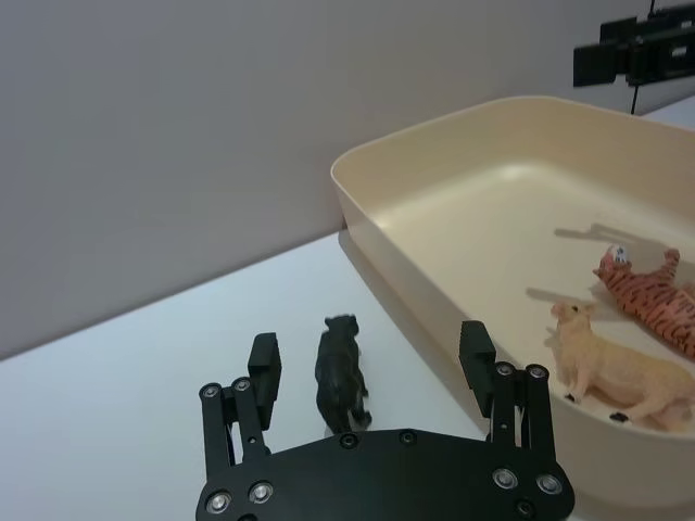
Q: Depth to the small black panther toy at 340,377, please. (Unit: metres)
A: ~0.231 metres
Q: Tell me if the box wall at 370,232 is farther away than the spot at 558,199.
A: No
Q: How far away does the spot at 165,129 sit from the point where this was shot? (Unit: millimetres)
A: ~338 millimetres
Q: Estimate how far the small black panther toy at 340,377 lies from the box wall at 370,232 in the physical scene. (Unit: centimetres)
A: ~12.5 centimetres
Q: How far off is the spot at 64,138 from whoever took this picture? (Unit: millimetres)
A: ~314 millimetres
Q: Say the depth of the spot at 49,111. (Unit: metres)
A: ~0.302 metres
